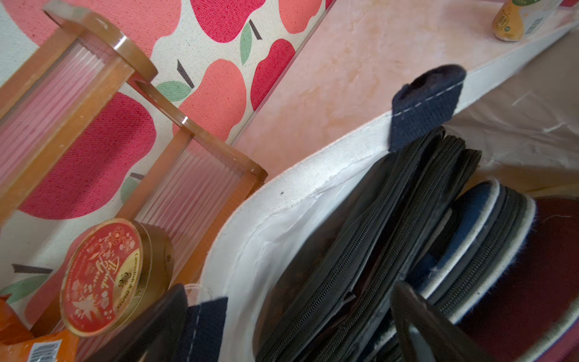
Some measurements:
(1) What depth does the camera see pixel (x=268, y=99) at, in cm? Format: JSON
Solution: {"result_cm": 45.7}
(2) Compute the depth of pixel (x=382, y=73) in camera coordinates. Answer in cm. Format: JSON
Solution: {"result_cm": 40.2}
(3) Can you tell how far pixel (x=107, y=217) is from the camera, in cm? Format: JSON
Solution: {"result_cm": 32.5}
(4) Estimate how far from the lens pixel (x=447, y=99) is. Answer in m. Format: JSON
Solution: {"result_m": 0.091}
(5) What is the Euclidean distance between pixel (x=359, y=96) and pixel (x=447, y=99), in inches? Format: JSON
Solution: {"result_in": 13.2}
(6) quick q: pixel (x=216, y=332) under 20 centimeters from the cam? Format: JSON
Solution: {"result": true}
